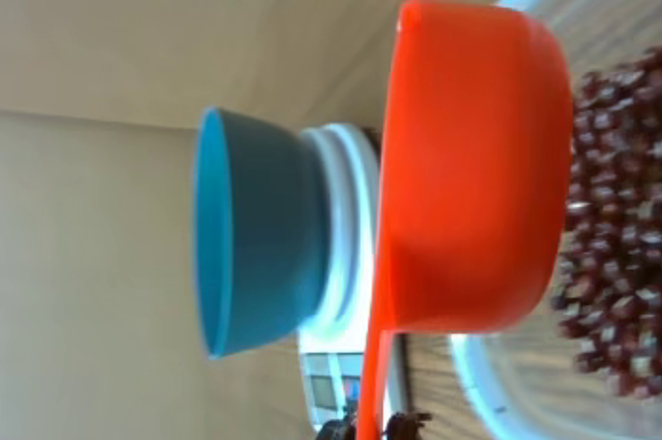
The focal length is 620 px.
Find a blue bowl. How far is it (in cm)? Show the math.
Position in the image: (258, 181)
Edges: (260, 122), (260, 344)
Span in pixels = 344 - 122 = 222 px
Real span ≈ 13.8 cm
Distance = focal length · real span / span in pixels = 620 · 13.8 / 222 = 38.5 cm
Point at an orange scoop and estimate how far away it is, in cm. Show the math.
Position in the image: (477, 129)
Edges: (375, 261), (549, 277)
Span in pixels = √((549 - 375)² + (277 - 261)²) = 175 px
Real span ≈ 2.8 cm
Distance = focal length · real span / span in pixels = 620 · 2.8 / 175 = 9.9 cm
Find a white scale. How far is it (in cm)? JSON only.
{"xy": [329, 332], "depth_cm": 42.7}
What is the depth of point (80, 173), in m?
1.109
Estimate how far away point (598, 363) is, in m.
0.170
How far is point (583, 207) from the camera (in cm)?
17.8
